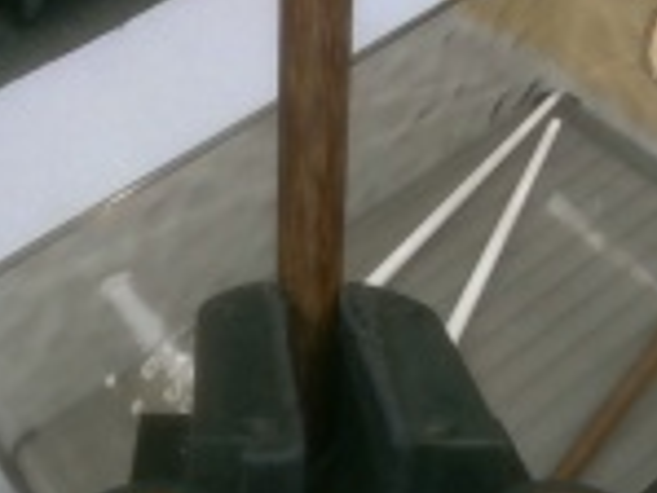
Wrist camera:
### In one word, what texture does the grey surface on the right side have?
Ridged

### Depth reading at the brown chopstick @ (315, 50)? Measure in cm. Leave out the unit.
8.6

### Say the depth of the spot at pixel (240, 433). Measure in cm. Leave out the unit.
7.4

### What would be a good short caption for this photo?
Brown stick held upright above a grey surface

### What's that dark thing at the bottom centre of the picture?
It's a pair of gripper jaws.

